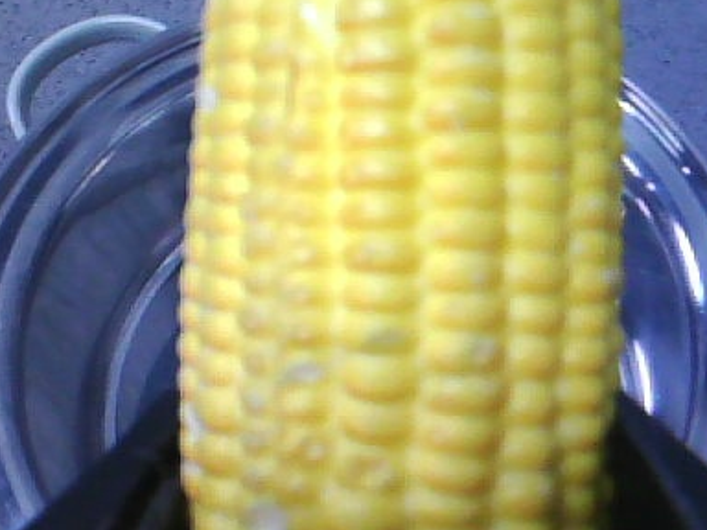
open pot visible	yes
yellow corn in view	yes
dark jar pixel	not in this picture
